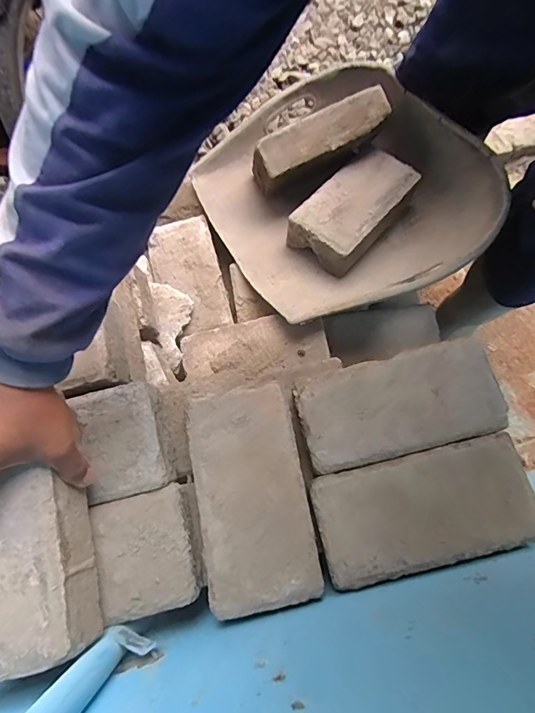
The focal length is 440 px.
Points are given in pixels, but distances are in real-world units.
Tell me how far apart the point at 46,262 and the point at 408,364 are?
1.153 ft

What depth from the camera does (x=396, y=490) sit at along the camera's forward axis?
428mm

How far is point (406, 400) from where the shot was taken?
17.75 inches

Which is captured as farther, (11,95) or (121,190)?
(11,95)

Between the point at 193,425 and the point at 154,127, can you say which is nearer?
the point at 154,127

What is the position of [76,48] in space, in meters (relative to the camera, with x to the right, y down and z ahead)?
(-0.099, -0.160, 0.226)

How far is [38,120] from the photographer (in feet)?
0.811

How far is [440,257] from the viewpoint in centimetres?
64.0

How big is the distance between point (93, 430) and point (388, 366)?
30.5 centimetres

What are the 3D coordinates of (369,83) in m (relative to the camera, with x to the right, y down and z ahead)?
(0.158, -0.423, 0.675)

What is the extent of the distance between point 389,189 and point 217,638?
62.6cm

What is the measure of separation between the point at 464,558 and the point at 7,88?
88.4 cm

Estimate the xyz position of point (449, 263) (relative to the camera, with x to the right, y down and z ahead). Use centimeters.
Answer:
(25.1, -12.8, 60.1)

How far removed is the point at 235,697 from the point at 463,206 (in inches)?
27.49

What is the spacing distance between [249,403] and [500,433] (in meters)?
0.252

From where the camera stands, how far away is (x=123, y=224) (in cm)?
28.4

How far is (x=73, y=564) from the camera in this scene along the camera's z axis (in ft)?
1.126

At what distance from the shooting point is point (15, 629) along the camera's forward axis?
0.313 metres

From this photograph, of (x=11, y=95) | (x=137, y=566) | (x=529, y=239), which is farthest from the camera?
(x=11, y=95)

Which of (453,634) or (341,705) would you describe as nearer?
(341,705)

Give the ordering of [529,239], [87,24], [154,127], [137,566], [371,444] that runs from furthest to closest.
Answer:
[529,239] → [371,444] → [137,566] → [154,127] → [87,24]

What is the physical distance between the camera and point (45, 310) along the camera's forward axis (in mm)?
284

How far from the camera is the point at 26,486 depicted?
1.104 feet
